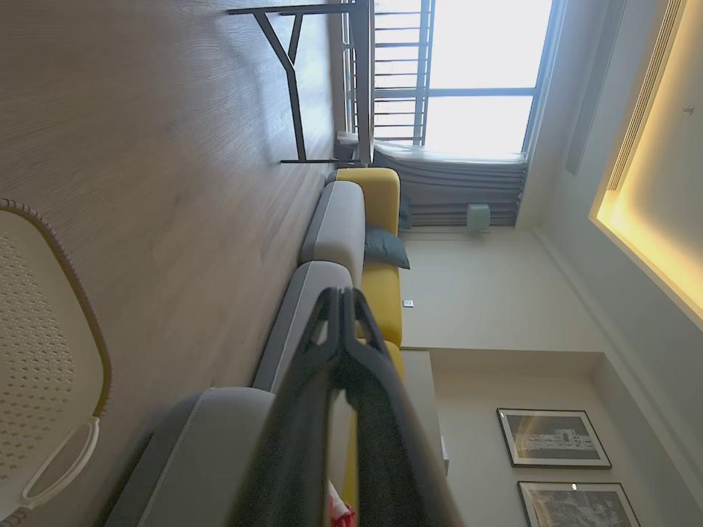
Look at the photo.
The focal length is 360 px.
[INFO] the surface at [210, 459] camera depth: 0.7 metres
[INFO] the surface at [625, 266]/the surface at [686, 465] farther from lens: the surface at [625, 266]
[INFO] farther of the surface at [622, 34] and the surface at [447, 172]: the surface at [447, 172]
